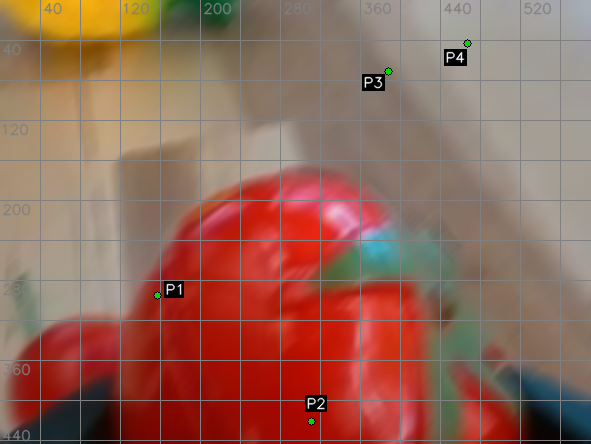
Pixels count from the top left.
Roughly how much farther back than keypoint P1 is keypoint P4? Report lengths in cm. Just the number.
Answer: 13.0
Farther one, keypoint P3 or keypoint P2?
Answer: keypoint P3
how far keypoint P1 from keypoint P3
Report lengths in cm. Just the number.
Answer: 13.8
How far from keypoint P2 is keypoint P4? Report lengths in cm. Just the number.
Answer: 16.2
